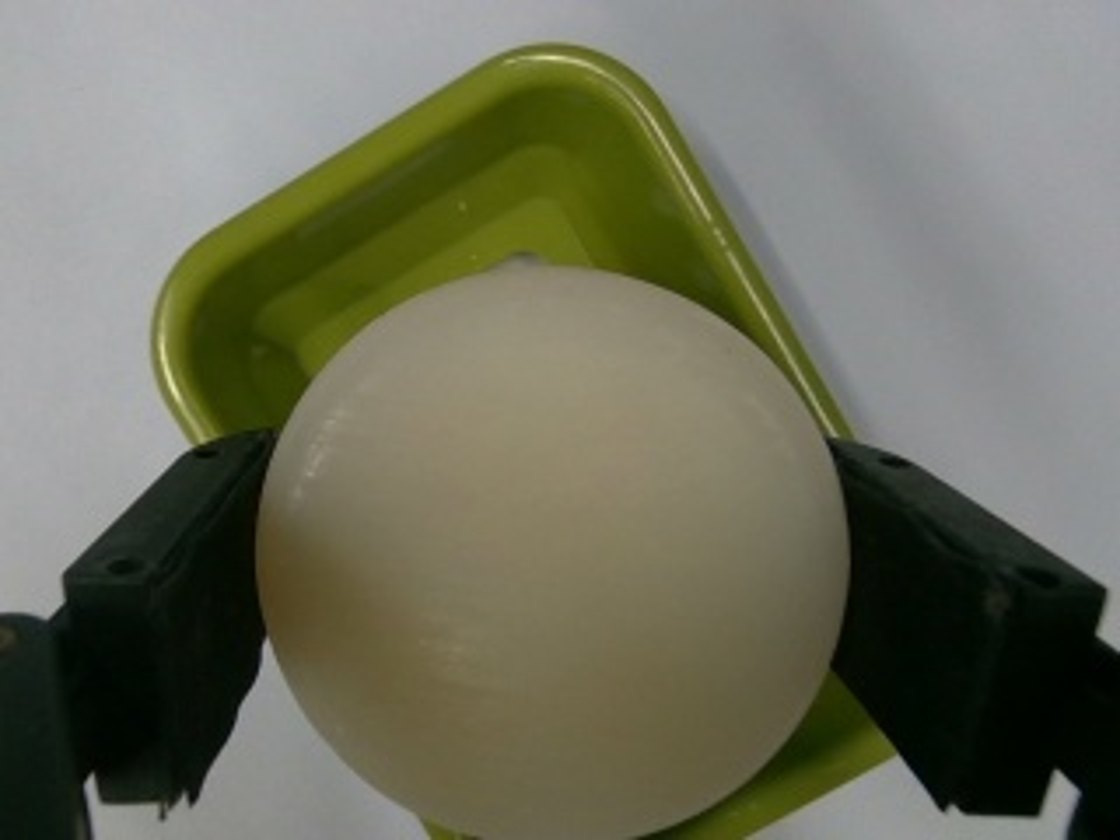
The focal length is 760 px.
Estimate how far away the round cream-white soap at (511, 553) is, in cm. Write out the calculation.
Actual size: about 6.0 cm
Edge pixels: (260, 553), (845, 553)
Size in pixels = 845 - 260 = 585 px
Distance = focal length * actual size / size in pixels = 760 * 6.0 / 585 = 7.8 cm
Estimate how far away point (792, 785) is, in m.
0.120
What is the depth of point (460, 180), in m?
0.134
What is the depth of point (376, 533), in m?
0.075
